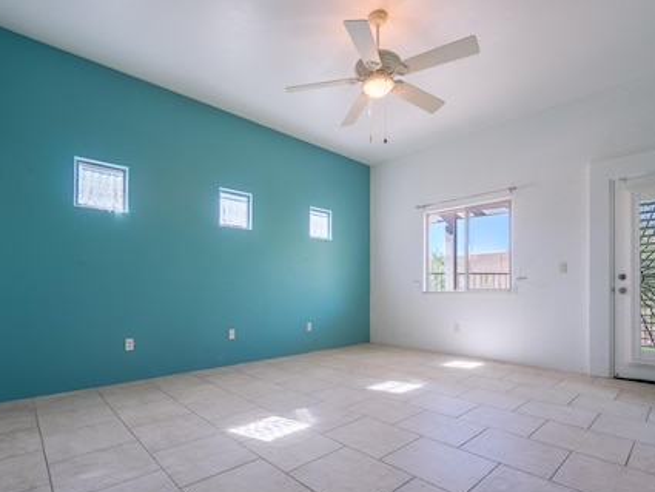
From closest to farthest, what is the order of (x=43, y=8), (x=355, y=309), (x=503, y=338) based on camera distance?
(x=43, y=8), (x=503, y=338), (x=355, y=309)

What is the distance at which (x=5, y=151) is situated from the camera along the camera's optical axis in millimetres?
3071

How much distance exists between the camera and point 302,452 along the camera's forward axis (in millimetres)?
2060

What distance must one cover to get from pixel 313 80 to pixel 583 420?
3.85 meters

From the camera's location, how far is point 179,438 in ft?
7.35

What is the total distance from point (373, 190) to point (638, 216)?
11.9ft

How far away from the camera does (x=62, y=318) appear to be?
3206 mm

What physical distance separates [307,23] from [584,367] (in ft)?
14.8

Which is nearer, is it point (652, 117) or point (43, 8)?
point (43, 8)

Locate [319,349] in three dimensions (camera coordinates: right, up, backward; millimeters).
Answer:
(-126, -1616, -5358)

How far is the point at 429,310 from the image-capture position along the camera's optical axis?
5.47 metres

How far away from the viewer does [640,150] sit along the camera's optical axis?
387 centimetres

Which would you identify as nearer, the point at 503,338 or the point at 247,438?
the point at 247,438

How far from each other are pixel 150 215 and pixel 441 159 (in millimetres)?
4093

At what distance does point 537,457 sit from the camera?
203 centimetres

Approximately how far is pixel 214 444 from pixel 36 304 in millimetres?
2226

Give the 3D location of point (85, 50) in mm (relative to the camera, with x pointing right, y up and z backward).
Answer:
(-2269, 1804, -3457)

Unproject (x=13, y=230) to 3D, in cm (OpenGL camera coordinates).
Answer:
(-272, 12, -304)

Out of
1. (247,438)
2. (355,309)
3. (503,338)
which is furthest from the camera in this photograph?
(355,309)

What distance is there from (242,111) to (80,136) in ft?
5.94

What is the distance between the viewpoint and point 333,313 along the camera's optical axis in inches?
223

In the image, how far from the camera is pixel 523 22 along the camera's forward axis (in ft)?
10.00

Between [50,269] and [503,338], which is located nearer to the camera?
[50,269]
